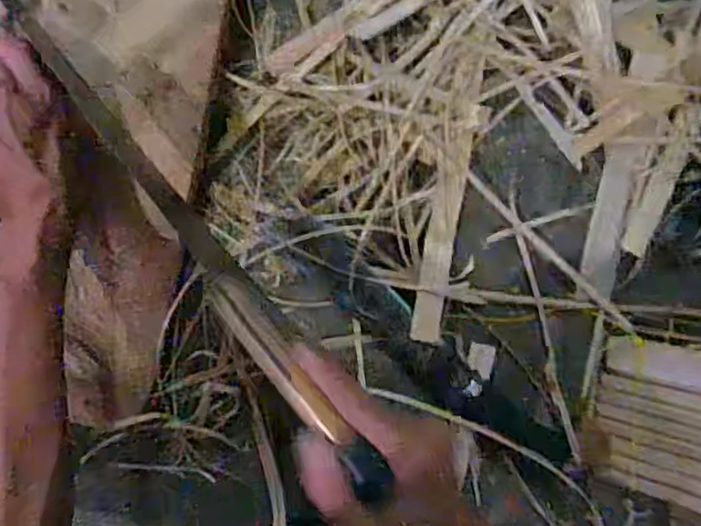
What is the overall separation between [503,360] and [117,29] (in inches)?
15.17

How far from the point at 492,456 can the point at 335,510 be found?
255mm

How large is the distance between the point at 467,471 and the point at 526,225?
0.211 metres

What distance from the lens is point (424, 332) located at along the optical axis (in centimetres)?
52.4

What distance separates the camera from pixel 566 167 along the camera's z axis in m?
0.520

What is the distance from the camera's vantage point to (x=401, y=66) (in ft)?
1.588

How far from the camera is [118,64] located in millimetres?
437

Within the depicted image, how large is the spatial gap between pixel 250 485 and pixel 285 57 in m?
0.333

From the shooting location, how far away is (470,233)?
1.712 feet

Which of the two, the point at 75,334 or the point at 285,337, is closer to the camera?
the point at 75,334

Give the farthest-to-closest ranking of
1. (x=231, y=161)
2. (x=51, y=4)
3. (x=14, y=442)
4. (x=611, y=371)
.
(x=611, y=371) > (x=231, y=161) > (x=51, y=4) > (x=14, y=442)

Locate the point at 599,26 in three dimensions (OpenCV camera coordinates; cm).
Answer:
(19.5, -18.6, 50.8)

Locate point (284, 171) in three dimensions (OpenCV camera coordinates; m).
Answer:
(-0.051, -0.071, 0.498)

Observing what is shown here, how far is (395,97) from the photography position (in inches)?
18.90

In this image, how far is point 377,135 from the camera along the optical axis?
0.490m

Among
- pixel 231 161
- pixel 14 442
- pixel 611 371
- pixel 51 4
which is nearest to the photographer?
pixel 14 442

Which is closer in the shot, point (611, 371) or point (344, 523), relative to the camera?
point (344, 523)

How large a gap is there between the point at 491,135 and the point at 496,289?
0.409 feet

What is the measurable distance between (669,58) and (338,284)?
0.319 m

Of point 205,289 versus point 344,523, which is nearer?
point 344,523

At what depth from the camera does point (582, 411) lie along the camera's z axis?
54.6cm

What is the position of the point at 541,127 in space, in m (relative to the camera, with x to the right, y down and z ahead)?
(0.152, -0.108, 0.513)

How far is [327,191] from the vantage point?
1.652 feet
